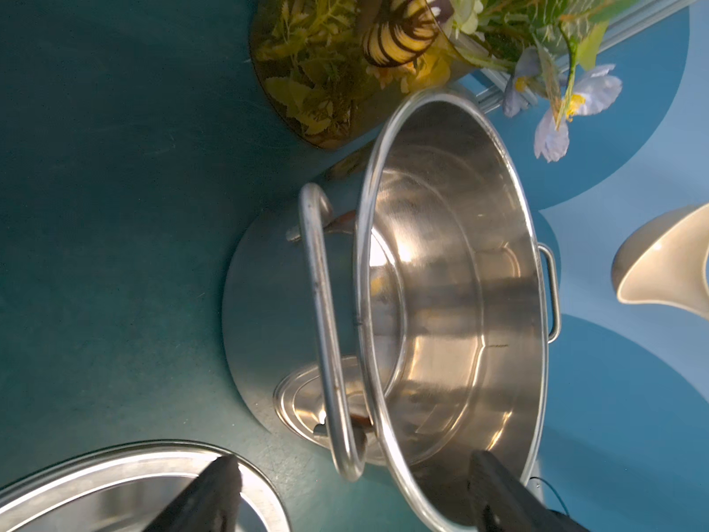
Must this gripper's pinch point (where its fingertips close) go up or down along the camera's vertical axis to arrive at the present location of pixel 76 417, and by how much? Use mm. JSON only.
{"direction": "down", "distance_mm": 33}

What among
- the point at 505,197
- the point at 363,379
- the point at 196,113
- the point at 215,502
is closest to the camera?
the point at 215,502

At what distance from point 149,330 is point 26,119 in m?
0.14

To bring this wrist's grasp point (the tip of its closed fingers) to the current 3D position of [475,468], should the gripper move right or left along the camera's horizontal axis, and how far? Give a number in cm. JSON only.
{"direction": "right", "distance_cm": 3.5}

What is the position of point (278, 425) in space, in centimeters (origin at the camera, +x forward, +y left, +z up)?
(23.8, 6.2, -12.1)

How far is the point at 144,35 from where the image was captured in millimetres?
228

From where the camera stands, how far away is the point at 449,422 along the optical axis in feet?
0.96

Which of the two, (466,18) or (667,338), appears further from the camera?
(667,338)

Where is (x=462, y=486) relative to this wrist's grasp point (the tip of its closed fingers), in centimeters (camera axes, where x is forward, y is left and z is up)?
(11.0, -7.5, -9.2)

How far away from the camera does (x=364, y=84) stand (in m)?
0.27

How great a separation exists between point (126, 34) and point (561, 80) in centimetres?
31.4

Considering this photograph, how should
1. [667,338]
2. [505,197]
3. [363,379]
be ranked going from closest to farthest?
[363,379], [505,197], [667,338]

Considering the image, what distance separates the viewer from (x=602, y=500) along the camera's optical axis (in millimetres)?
629

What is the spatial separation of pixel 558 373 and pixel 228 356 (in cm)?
73.8

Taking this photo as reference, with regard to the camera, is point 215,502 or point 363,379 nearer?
point 215,502

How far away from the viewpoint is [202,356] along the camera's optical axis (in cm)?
23.0

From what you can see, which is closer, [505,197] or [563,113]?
[563,113]

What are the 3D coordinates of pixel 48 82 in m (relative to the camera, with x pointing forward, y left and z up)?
(0.189, 0.189, 0.106)

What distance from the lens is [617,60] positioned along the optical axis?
22.48 inches

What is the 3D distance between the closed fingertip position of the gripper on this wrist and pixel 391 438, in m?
0.02

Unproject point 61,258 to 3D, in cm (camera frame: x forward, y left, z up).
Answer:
(18.3, 17.9, 0.4)

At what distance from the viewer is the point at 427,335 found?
1.188 ft

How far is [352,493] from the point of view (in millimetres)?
315

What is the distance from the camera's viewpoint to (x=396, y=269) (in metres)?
0.38

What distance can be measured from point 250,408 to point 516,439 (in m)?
0.23

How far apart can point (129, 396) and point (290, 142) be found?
9.55 inches

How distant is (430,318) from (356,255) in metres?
0.27
